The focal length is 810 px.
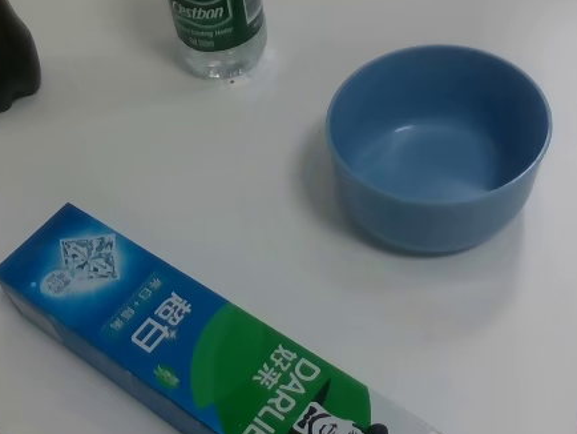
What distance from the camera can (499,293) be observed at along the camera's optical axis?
42.7 cm

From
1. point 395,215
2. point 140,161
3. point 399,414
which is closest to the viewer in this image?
point 399,414

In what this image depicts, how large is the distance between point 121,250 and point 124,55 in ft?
0.683

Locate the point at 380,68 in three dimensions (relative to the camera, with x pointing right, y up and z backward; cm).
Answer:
(5.1, 8.3, -45.9)

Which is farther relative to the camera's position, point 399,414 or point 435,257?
point 435,257

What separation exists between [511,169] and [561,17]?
5.99 inches

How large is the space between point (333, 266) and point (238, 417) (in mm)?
123

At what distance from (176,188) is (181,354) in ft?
0.478

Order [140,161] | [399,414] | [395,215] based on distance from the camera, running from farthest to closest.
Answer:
1. [140,161]
2. [395,215]
3. [399,414]

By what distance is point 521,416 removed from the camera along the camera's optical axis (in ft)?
1.266

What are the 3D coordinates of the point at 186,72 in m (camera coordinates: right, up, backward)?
(-0.070, 0.099, -0.554)

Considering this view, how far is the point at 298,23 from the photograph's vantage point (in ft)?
1.889

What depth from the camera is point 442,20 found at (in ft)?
1.847

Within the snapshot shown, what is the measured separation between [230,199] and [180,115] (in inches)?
3.23

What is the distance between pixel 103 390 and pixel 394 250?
0.566ft

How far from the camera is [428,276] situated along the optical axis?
0.437m

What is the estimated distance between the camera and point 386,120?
486mm

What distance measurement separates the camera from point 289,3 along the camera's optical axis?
0.590 metres

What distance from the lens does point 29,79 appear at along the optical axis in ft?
1.776

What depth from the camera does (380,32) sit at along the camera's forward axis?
56.2 cm

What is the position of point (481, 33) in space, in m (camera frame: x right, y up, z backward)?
(0.127, 0.121, -0.552)

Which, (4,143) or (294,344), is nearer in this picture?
(294,344)
